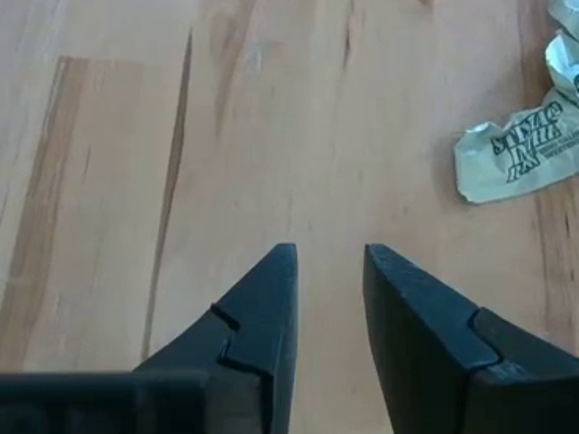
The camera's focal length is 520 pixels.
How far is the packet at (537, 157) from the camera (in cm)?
16.9
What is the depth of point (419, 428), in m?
0.077
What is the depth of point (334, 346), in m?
0.151
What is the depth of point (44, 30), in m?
0.179
